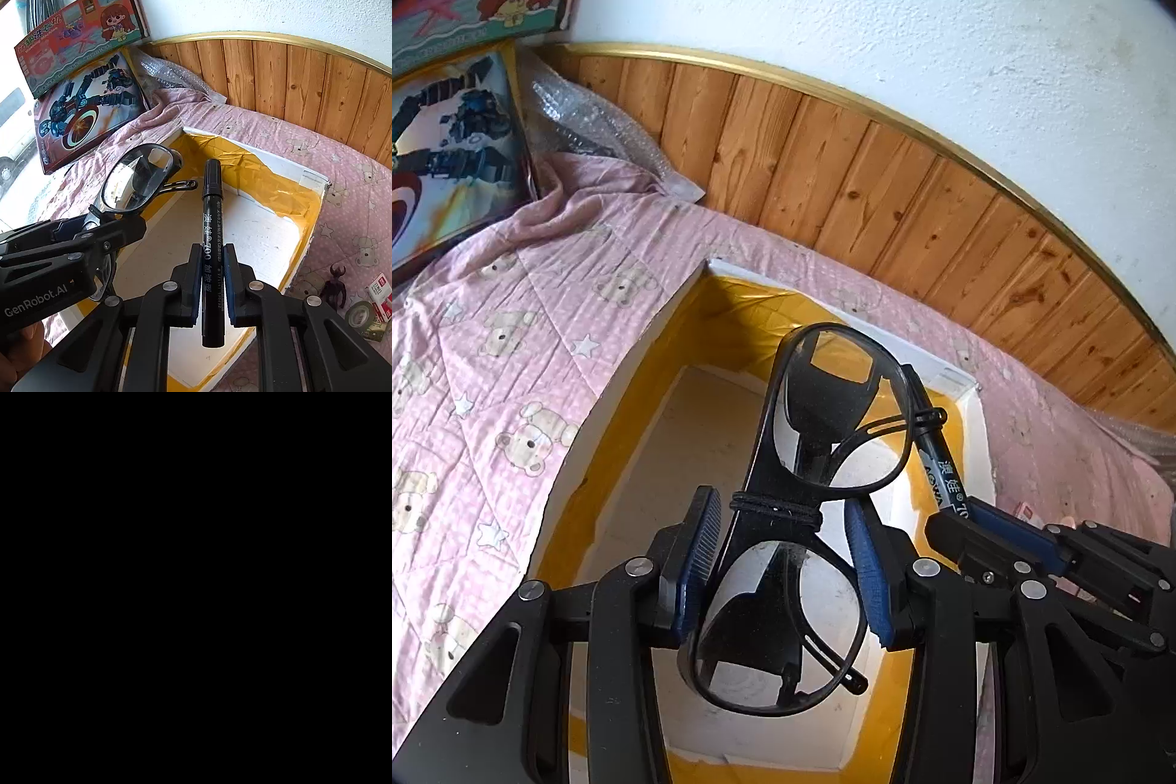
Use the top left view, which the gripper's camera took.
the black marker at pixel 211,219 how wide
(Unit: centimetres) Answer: roughly 1.3 cm
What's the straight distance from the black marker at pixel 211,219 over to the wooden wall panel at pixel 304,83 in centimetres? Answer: That's roughly 41.5 cm.
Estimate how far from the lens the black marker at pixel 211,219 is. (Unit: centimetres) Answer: About 12.5 cm from the camera.
